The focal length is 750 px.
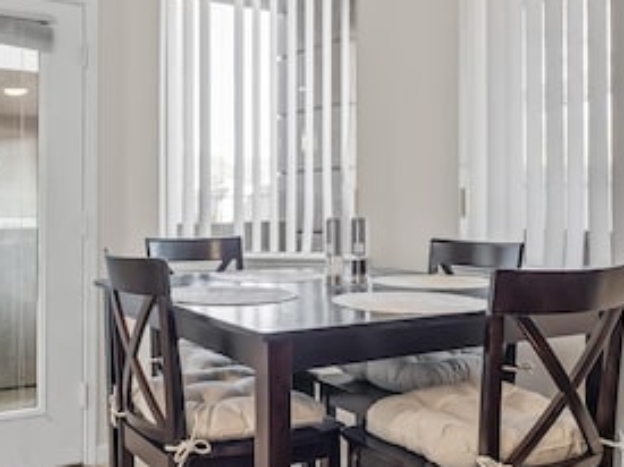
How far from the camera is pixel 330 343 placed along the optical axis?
1.56 meters

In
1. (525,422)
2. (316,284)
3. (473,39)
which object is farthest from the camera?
(473,39)

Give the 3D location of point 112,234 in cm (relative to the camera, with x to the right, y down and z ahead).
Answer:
(-88, 1, 323)

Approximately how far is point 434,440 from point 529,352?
3.62 feet

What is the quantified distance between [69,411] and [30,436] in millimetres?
184

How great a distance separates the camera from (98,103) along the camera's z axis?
3.17m

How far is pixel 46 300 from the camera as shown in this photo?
121 inches

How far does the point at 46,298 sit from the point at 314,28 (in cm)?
162

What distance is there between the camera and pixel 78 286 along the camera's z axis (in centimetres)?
315

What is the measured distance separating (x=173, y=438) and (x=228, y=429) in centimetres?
12

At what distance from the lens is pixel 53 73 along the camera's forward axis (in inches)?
120

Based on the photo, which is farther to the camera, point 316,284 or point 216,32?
point 216,32

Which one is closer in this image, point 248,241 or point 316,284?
point 316,284

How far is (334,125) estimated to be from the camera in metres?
3.26

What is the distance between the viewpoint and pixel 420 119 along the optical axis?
303 cm

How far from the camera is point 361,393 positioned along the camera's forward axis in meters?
2.05

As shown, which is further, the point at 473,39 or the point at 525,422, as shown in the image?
the point at 473,39

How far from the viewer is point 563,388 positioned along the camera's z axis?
4.99 feet

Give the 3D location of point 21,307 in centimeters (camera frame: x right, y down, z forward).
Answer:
(-121, 31, 303)

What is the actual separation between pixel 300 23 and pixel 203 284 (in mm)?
1541

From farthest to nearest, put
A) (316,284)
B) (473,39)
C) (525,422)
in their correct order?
1. (473,39)
2. (316,284)
3. (525,422)

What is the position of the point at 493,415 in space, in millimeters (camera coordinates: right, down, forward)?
(340, 348, 1479)

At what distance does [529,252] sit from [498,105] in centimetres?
55
